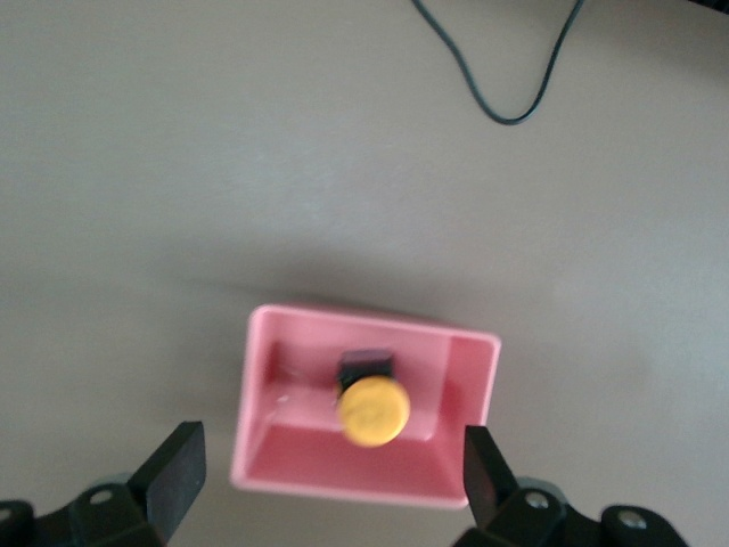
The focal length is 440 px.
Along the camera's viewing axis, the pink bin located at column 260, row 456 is 0.283 m out.
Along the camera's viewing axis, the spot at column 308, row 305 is 0.284 m out.
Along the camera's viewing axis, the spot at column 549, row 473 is 0.349 m out.
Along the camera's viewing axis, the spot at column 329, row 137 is 0.309 m out.
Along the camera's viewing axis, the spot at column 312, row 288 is 0.319 m out.
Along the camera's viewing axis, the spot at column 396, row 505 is 0.341 m out.
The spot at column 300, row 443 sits 0.306 m from the camera.
